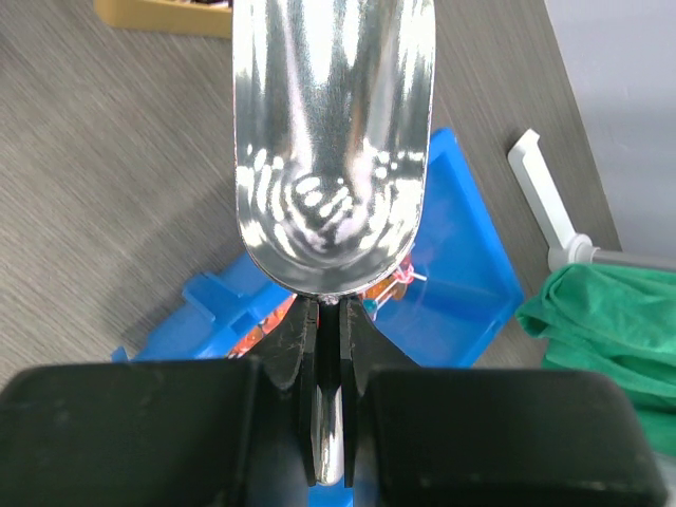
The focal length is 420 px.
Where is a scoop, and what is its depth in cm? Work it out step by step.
Pixel: (334, 74)
Endpoints: (236, 149), (427, 149)
Span in the image = 427 - 236 = 191 px
Actual span ~ 5.6 cm
Distance = focal length * actual span / span in the image = 420 * 5.6 / 191 = 12.3 cm
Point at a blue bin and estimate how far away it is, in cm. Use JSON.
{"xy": [449, 316], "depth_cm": 33.8}
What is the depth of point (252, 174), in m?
0.121
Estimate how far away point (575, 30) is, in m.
0.456
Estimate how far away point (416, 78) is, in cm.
11.9
